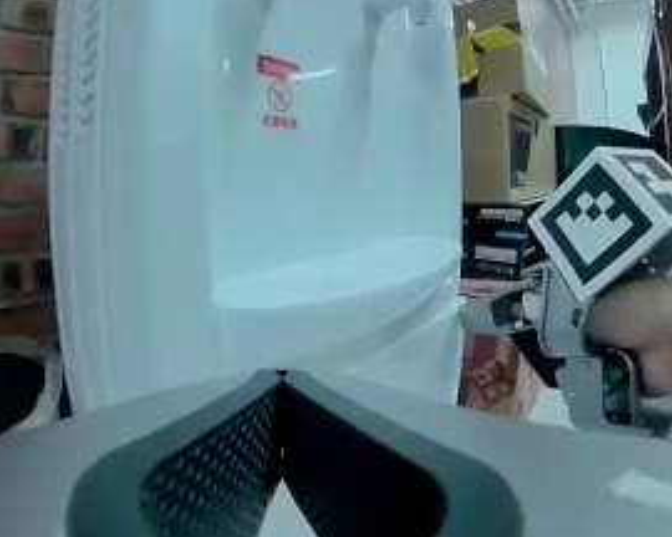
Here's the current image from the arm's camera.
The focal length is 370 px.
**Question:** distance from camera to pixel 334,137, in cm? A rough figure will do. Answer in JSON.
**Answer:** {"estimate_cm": 24}

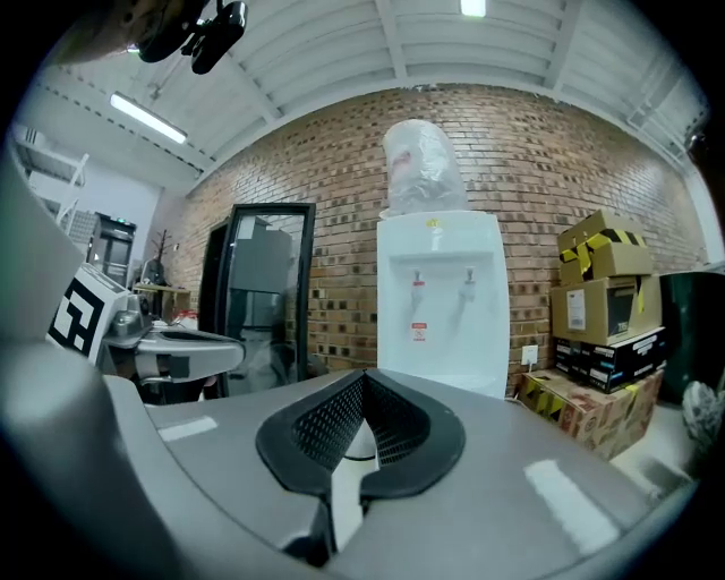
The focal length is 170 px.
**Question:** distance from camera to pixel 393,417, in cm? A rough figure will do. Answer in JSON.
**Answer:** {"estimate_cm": 8}

